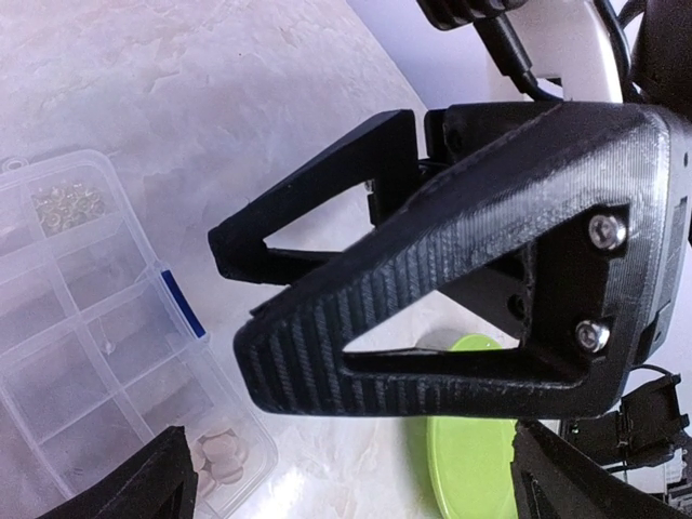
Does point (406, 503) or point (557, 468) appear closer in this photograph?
point (557, 468)

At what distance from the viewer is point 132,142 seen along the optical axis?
0.14 metres

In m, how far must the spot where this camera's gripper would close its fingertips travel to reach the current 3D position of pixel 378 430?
0.10

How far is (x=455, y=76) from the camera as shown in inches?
17.33

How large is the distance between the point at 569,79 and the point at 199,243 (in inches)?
5.77

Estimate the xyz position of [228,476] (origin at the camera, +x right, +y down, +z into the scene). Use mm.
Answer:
(-44, 80, 121)

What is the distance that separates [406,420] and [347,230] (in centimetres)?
11.3

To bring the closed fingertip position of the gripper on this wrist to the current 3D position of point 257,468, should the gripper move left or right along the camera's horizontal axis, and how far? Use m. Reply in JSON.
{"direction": "left", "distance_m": 0.036}

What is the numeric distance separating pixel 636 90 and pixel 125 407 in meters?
0.22

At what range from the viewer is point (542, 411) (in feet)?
0.22

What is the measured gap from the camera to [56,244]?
0.11 metres

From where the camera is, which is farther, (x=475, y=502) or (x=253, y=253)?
(x=475, y=502)

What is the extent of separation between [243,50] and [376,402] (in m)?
0.24

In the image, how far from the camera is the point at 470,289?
11.6cm

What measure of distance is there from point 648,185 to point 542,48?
6.2 cm

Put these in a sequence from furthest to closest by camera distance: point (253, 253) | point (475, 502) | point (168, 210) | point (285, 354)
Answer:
point (475, 502), point (168, 210), point (253, 253), point (285, 354)

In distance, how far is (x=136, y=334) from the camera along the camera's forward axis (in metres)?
0.12

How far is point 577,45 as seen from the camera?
3.10 inches

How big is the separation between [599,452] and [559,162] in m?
0.42

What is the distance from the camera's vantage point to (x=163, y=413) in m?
0.12

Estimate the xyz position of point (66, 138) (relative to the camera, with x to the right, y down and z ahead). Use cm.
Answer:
(-11.3, -4.9, 12.0)

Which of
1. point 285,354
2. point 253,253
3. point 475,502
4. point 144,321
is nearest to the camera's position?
point 285,354

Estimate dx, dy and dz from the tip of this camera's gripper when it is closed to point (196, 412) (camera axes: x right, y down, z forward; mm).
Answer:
(-56, 4, 29)

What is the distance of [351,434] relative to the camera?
0.17 metres

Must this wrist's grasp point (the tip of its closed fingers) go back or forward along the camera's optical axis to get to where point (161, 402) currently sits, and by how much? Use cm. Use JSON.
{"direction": "forward", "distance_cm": 2.2}

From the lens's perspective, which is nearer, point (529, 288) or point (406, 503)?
point (529, 288)

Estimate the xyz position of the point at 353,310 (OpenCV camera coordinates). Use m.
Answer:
(0.001, 0.008, 0.059)
